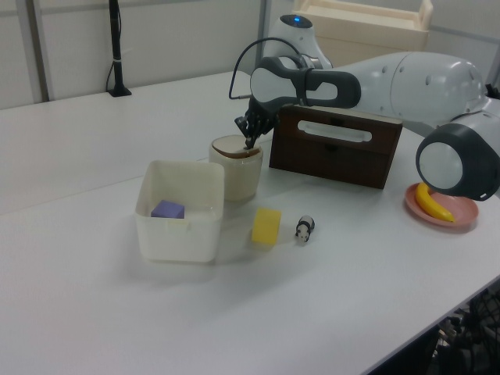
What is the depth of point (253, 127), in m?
1.171
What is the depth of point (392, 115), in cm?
78.0
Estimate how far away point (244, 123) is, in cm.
114.2
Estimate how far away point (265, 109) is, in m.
1.095
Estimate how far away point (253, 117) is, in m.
1.131
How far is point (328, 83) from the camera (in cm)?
80.5
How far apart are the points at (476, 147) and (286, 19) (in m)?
0.495
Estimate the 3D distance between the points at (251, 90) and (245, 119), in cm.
20.2
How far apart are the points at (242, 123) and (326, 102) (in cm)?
34.6
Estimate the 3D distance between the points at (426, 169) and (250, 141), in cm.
59.8
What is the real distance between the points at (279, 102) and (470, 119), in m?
0.350
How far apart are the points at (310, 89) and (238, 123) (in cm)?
32.8
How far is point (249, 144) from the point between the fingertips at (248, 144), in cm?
1.5
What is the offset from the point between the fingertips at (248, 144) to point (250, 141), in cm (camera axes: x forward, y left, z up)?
-2.2, -0.4, 0.8
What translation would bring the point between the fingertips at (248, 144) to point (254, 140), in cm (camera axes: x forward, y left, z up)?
-2.3, -1.4, 1.0
